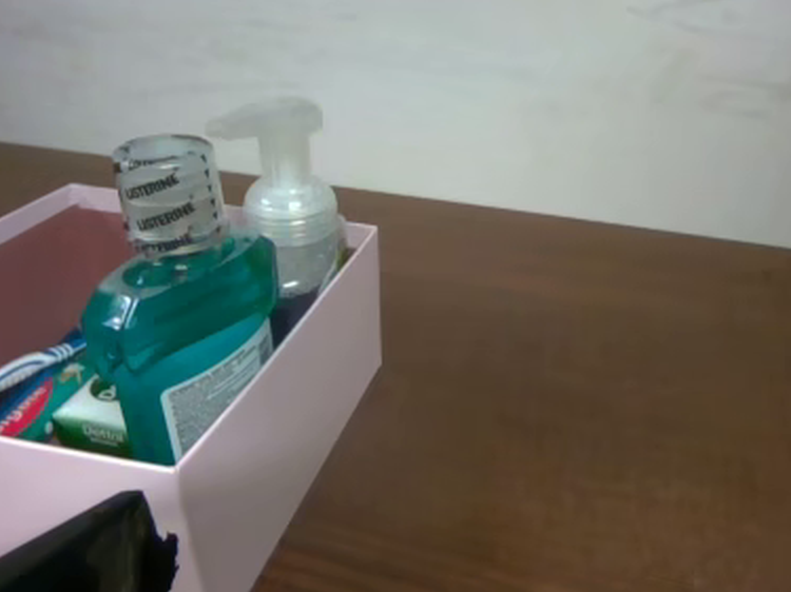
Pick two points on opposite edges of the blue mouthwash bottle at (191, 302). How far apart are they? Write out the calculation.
Actual size: about 6.2 cm
Edge pixels: (99, 284), (268, 318)
Size in pixels = sqrt((268 - 99)^2 + (318 - 284)^2) = 172 px
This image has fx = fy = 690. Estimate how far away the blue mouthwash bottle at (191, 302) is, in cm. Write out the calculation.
Depth = focal length * actual size / size in pixels = 690 * 6.2 / 172 = 24.9 cm
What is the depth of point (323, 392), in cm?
32.9
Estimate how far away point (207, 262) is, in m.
0.243
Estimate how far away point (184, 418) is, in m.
0.244
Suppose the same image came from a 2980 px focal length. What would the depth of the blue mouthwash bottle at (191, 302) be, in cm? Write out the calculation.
Depth = focal length * actual size / size in pixels = 2980 * 6.2 / 172 = 107.4 cm
